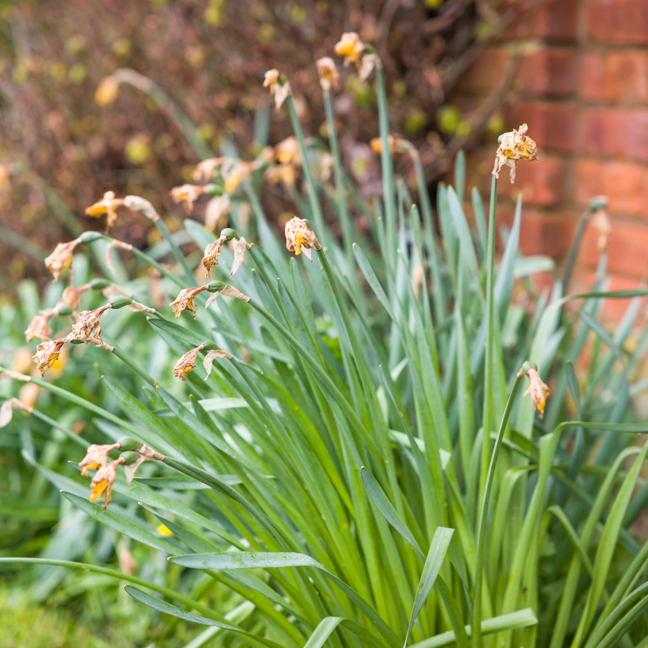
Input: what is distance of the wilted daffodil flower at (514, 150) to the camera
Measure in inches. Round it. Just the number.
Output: 24
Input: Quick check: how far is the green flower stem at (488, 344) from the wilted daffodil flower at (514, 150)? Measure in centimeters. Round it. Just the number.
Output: 16
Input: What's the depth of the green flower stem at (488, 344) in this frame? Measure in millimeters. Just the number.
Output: 707
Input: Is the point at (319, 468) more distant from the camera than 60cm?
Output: Yep.
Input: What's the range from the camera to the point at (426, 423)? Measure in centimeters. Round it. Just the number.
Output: 74
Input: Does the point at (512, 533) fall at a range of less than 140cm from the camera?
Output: Yep.
